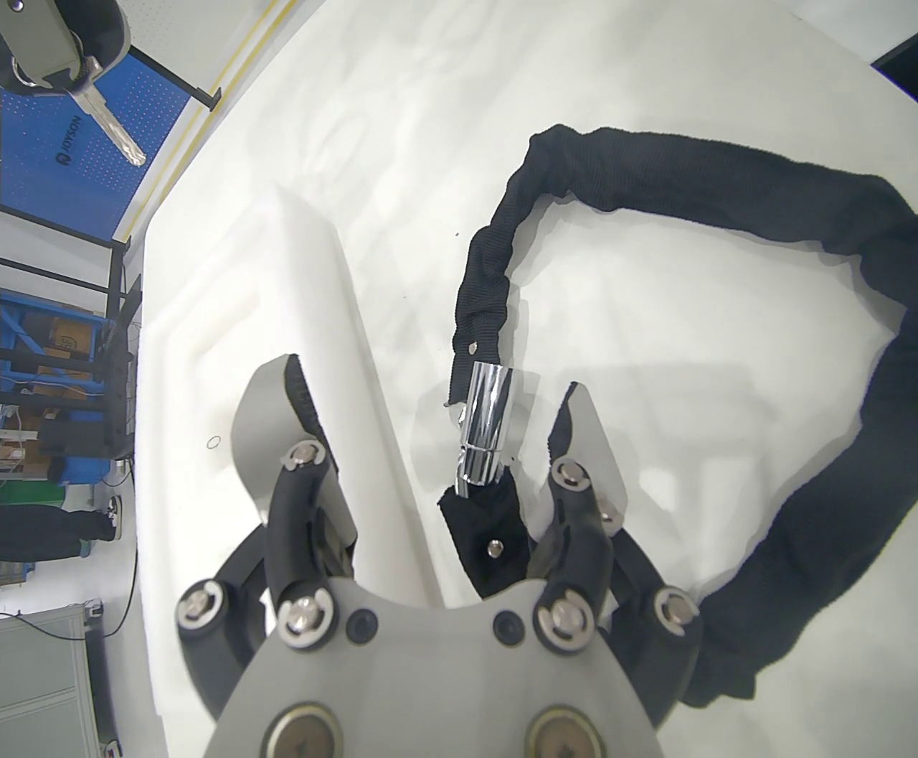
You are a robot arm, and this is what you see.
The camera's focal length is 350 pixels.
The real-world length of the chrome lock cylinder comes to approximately 1.9 inches.
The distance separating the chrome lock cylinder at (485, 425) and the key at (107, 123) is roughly 8.2 inches.
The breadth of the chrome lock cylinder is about 0.7 inches.
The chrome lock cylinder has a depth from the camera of 5.4 inches.
